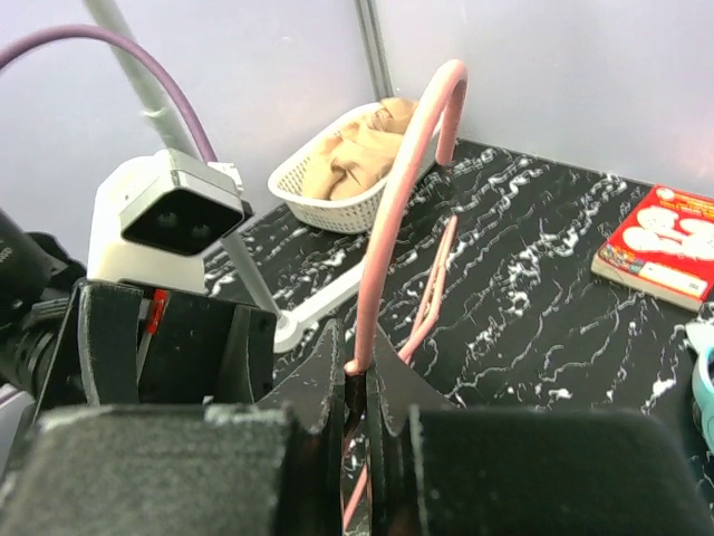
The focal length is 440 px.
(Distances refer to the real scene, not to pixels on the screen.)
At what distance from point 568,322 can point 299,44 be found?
68.4cm

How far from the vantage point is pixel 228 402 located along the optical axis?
8.69 inches

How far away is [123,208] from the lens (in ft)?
0.659

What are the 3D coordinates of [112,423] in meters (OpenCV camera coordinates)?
(-0.019, 0.012, 0.034)

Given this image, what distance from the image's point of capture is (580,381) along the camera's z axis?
486mm

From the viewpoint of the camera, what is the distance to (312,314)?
0.641 m

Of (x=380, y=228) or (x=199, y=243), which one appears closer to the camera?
(x=380, y=228)

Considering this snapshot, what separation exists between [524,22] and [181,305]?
0.714 metres

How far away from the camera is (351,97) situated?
95.0 centimetres

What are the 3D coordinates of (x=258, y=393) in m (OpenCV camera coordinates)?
(-0.052, 0.060, 0.218)

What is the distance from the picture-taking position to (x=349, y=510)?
43.1cm

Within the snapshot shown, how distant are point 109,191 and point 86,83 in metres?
0.557

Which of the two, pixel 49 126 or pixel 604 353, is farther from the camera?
pixel 49 126

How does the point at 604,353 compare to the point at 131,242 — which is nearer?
the point at 131,242

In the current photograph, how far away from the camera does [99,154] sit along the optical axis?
68.0 cm

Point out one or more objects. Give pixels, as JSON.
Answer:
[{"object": "hanger", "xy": [389, 218]}]

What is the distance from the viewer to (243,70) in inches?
30.60

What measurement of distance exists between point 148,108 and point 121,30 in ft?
0.200
